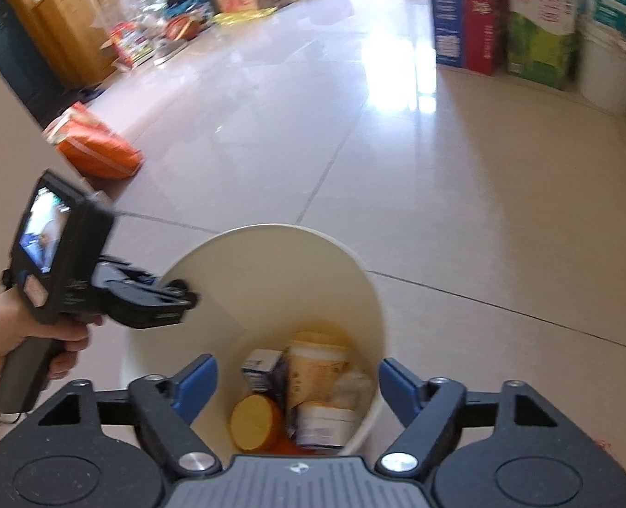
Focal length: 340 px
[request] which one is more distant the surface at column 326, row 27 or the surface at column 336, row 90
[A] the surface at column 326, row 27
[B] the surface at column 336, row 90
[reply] A
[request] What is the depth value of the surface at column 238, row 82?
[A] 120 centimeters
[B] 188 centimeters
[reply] A
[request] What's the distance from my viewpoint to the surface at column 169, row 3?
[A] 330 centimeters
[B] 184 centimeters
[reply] B
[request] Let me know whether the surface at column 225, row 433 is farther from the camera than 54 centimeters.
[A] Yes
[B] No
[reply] B
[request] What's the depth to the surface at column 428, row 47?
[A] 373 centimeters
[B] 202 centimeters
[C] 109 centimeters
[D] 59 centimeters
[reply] C
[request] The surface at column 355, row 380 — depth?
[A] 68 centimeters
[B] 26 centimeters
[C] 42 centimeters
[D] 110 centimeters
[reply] C
